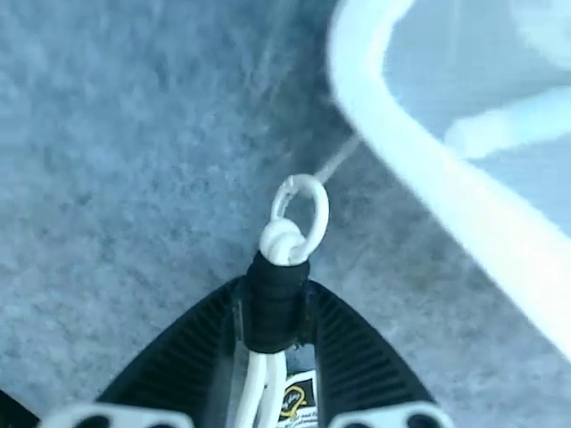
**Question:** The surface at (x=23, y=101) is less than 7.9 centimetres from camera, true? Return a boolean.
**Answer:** False

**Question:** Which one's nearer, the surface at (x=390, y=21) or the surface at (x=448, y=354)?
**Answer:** Of the two, the surface at (x=390, y=21) and the surface at (x=448, y=354), the one nearest the camera is the surface at (x=390, y=21).

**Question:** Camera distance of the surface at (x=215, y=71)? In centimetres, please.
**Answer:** Measured from the camera, the surface at (x=215, y=71) is 10.5 centimetres away.

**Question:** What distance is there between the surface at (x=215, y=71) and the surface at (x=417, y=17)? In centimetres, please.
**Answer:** The 3D distance between the surface at (x=215, y=71) and the surface at (x=417, y=17) comes to 5.2 centimetres.

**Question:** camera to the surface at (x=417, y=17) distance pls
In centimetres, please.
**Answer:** The surface at (x=417, y=17) sits 9.8 centimetres from the camera.

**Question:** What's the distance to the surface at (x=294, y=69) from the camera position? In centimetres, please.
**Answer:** From the viewpoint of this photo, the surface at (x=294, y=69) is 10.4 centimetres away.

